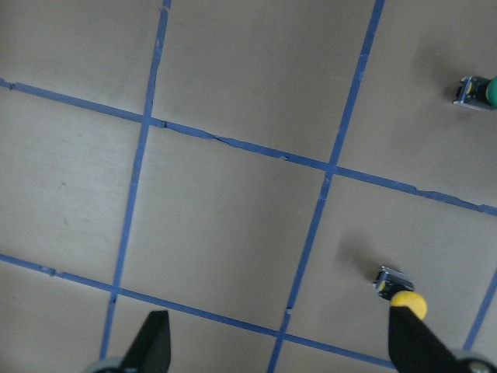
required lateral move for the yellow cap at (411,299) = right
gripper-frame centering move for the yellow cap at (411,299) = right 16.7 centimetres, then down 9.2 centimetres
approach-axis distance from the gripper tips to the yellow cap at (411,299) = 23.5 centimetres
